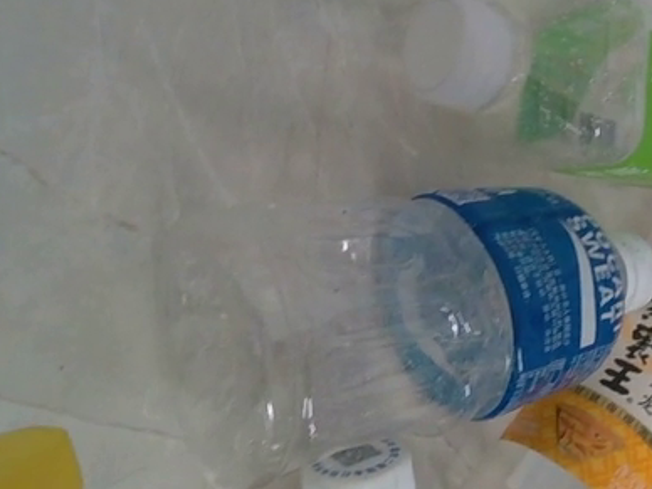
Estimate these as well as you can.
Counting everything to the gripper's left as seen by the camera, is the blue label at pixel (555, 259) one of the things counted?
No
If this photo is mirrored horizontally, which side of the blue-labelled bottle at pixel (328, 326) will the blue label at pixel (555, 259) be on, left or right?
Left
